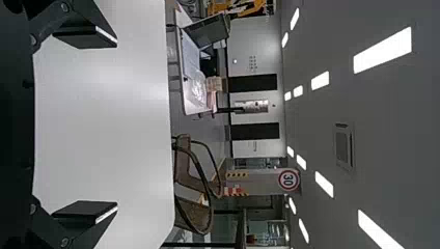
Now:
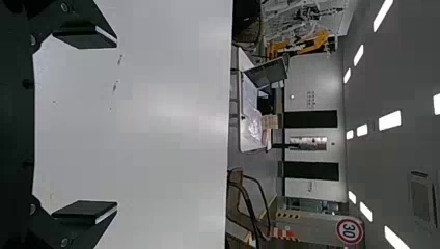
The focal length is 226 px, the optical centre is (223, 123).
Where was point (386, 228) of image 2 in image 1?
[316, 173]
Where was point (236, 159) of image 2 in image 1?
[180, 125]
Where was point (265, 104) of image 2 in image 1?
[207, 66]
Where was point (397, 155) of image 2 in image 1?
[326, 110]
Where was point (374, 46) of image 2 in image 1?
[309, 9]
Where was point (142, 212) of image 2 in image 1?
[64, 180]
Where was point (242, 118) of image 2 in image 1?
[184, 80]
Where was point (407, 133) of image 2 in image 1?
[334, 91]
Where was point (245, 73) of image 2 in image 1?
[184, 29]
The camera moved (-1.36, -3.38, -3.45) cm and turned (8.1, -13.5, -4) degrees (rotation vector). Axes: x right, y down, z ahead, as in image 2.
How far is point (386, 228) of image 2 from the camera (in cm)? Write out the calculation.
Match in image 1: (316, 173)
Lens distortion: small
With the camera's turn undone = (316, 173) rotated by (-8.1, 13.5, 4) degrees = (387, 228)
Shift in x = 387 - 386 = 1 px, too small to triangulate
Estimated depth ≈ 479.0 cm
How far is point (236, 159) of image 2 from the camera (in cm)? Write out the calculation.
Match in image 1: (180, 125)
Lens distortion: small
With the camera's turn undone = (180, 125) rotated by (-8.1, 13.5, 4) degrees = (232, 156)
Shift in x = 232 - 236 = -4 px, too small to triangulate
Estimated depth ≈ 380.4 cm
